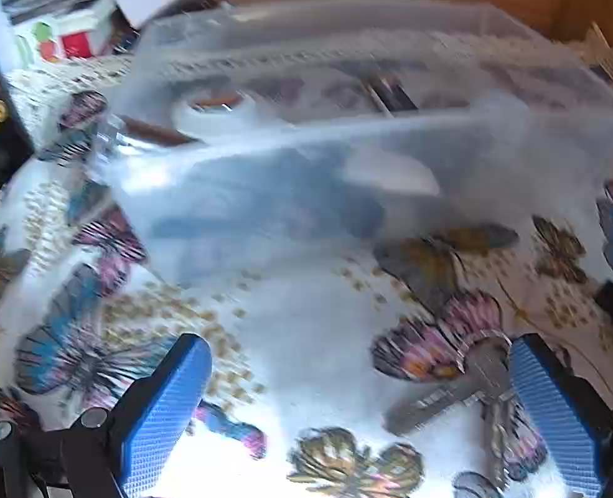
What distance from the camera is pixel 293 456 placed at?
12.2 centimetres

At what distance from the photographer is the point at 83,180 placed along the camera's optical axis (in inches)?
8.17

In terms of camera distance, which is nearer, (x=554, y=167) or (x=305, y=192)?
(x=305, y=192)

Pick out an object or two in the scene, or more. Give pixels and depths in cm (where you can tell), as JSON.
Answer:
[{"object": "metal key", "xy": [444, 399], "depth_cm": 13.2}, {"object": "clear plastic box", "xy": [360, 128]}]

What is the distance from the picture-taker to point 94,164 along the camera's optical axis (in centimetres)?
11.0

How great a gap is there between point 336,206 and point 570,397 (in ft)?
0.355

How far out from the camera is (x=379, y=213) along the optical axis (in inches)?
6.28

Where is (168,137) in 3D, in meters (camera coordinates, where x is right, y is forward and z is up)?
(-0.048, 0.121, 0.037)

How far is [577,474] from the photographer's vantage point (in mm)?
55

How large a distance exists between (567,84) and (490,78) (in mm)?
126

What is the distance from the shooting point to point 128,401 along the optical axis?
0.080 metres

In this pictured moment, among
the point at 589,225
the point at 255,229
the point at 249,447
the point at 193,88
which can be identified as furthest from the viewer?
the point at 193,88

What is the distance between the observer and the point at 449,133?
12.8 centimetres

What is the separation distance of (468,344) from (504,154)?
8.3 cm

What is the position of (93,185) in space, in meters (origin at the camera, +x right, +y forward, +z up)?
(-0.132, 0.205, 0.037)

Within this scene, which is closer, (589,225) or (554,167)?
(554,167)

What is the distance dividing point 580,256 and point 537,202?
0.132 feet

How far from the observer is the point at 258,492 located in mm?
114
